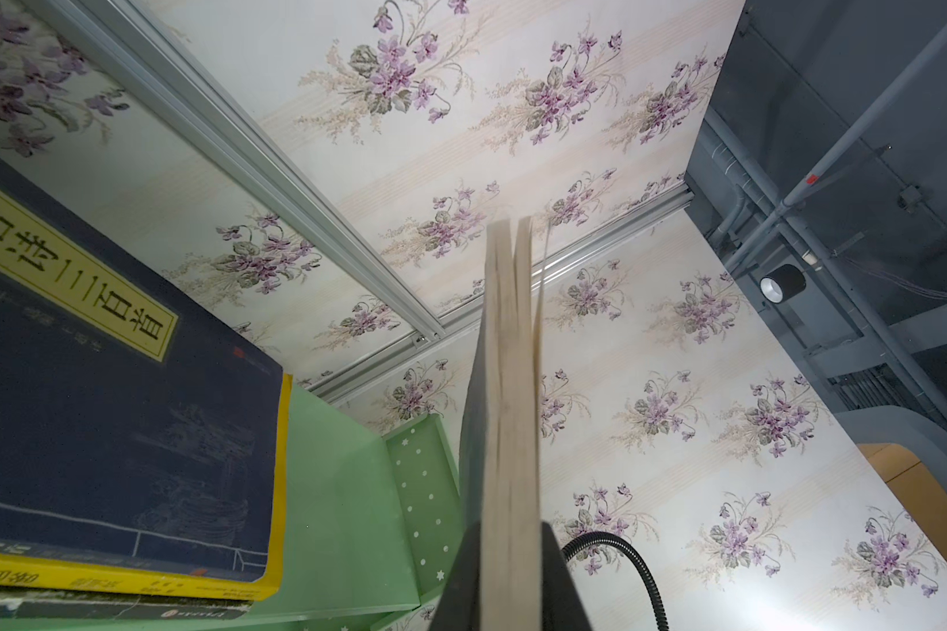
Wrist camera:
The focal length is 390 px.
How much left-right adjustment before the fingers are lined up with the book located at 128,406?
Measured left/right from the fingertips, the book located at 128,406 sits 17.5 cm to the left.
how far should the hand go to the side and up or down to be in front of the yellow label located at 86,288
For a straight-on approach to the yellow label located at 86,288, shift the end effector 19.5 cm to the left and 2.0 cm up.
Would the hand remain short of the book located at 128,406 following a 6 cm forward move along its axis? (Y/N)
Y
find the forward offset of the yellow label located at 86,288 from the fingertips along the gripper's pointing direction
To be level with the yellow label located at 86,288, the gripper must still advance 10.2 cm.
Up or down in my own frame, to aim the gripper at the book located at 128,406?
To aim directly at the book located at 128,406, the end effector must shift, in its own frame, down.
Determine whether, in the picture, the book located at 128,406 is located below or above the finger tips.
In the picture, the book located at 128,406 is above the finger tips.
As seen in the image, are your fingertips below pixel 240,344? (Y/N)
Y.
